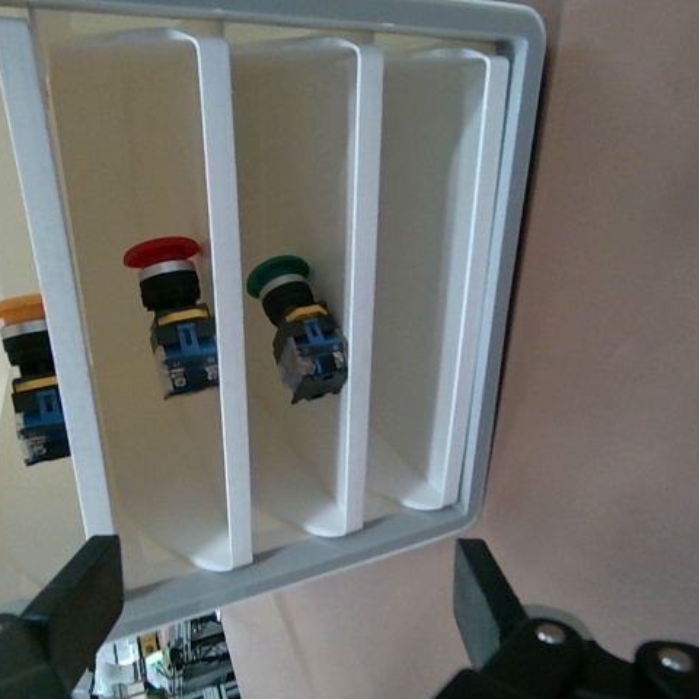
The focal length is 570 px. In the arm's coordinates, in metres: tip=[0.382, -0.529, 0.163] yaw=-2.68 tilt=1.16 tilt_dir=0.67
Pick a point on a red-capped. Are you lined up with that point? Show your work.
Red-capped: at (171, 248)
Spot straight below the gripper: (673, 454)
Error right in the image ≈ -0.155 m
Error up in the image ≈ 0.081 m
Image right, in the arm's axes = (cos(yaw), sin(yaw)) = (cos(-2.68), sin(-2.68)) = (-0.895, -0.445)
Image up, in the arm's axes = (-sin(yaw), cos(yaw)) = (0.445, -0.895)
Move = error right × image right + error up × image up = -0.155 × (-0.895, -0.445) + 0.081 × (0.445, -0.895) = (0.175, -0.004) m
Goal = tip + move = (0.382, -0.529) + (0.175, -0.004) = (0.557, -0.533) m
Length of the move = √(0.175² + (-0.004)²) = 0.175 m
Lined up (within 0.02 m)? 0.175 ≥ 0.02, so no
